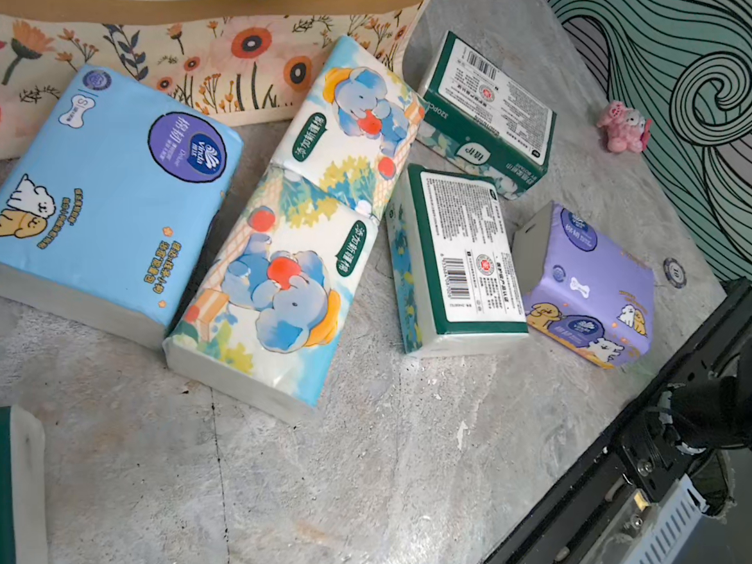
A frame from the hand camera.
Question: If the purple pack seen at x=589, y=284 stays put and the light blue pack seen at x=106, y=197 is nudged sideways toward it, is the light blue pack seen at x=106, y=197 nudged right or left?
Answer: right

Question: If something is placed just right of the purple pack seen at x=589, y=284 in the picture, is it on the side of the purple pack seen at x=589, y=284 that faces the light blue pack seen at x=106, y=197?
Answer: no

